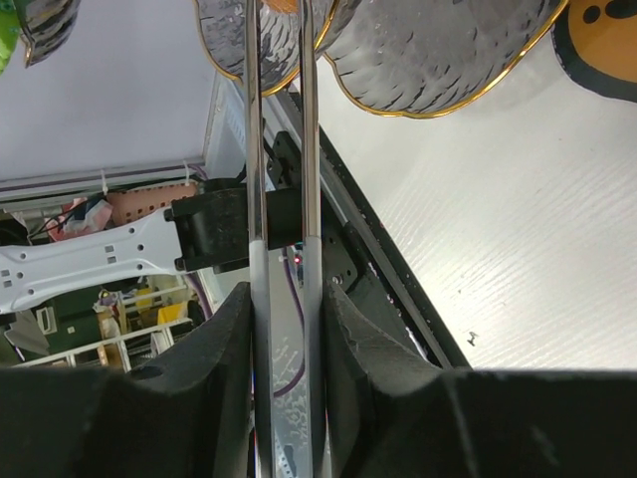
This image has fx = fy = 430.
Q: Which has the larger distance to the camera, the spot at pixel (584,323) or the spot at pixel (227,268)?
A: the spot at pixel (227,268)
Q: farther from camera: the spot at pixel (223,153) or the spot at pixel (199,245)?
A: the spot at pixel (223,153)
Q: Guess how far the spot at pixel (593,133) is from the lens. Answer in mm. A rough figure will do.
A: around 227 mm
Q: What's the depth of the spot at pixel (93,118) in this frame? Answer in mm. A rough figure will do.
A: around 621 mm
